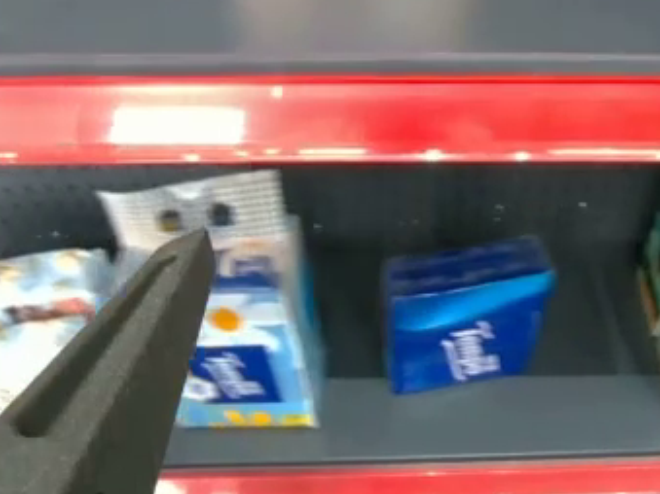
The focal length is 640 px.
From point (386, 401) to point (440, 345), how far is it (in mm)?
96

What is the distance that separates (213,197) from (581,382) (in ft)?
1.361

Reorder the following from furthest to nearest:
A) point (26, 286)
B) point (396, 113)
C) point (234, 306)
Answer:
point (26, 286)
point (234, 306)
point (396, 113)

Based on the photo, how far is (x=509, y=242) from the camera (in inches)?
22.78

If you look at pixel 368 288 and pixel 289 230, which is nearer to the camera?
pixel 289 230

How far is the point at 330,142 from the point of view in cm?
31.1

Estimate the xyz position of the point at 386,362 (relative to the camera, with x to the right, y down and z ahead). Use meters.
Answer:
(0.062, 0.124, 0.681)

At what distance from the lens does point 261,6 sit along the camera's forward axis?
0.352 metres

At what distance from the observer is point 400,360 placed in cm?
60.8

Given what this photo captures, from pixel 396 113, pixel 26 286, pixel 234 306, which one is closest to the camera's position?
pixel 396 113

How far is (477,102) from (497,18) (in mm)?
61

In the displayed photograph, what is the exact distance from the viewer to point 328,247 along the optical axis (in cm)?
79.3

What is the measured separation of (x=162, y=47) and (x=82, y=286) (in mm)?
403

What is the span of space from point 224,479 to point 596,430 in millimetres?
364

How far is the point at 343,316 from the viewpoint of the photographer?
28.67 inches

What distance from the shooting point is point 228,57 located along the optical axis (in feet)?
1.030

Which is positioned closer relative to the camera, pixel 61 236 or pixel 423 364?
pixel 423 364

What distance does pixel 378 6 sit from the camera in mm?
345

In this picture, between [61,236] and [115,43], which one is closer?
[115,43]

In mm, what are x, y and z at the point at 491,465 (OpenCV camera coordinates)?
(154, 208, 592)

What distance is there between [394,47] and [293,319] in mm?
270

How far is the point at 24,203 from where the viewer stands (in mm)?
794

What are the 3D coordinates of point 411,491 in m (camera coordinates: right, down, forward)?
(0.080, 0.236, 0.608)
